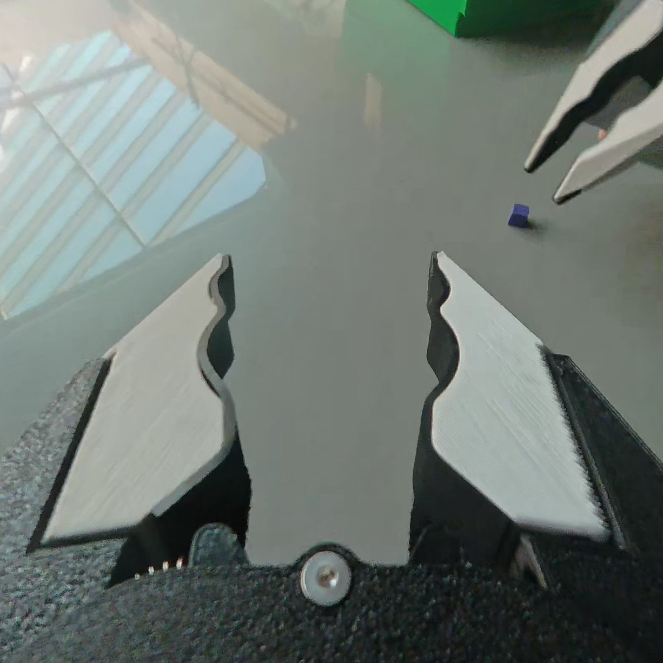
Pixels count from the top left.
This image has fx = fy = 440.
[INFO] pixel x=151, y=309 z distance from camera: 25.1 centimeters
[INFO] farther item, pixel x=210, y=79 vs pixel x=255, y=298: Pixel x=210, y=79
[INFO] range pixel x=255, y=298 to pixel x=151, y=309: 5.9 centimeters
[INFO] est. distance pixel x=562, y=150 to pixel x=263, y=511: 32.8 centimeters
